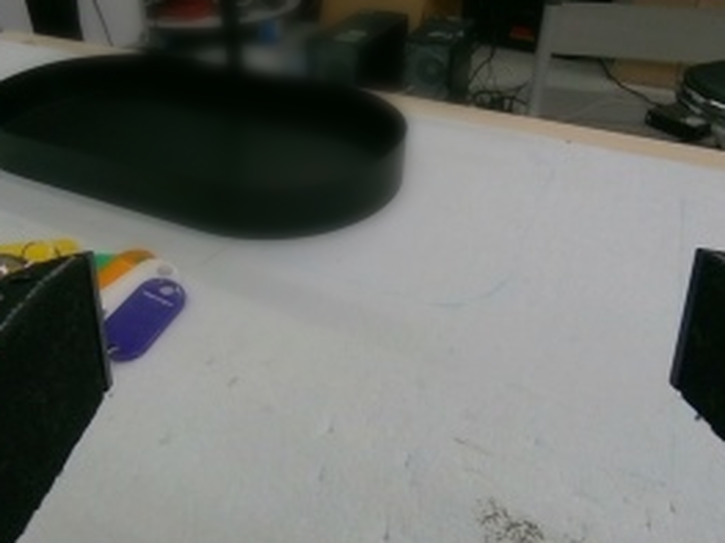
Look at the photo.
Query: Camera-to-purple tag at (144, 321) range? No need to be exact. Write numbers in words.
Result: two hundred forty-two millimetres
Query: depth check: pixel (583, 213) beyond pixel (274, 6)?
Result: no
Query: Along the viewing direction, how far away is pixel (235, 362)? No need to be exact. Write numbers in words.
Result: two hundred thirty-three millimetres
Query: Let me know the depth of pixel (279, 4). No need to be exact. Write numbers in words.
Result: two thousand nine hundred seventy-six millimetres
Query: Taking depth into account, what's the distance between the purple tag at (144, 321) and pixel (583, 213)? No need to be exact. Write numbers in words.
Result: two hundred thirty-three millimetres
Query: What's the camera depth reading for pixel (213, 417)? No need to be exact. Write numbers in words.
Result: two hundred eleven millimetres
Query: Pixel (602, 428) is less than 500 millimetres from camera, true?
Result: yes
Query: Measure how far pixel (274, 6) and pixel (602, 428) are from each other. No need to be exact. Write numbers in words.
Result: three thousand one hundred twenty-nine millimetres
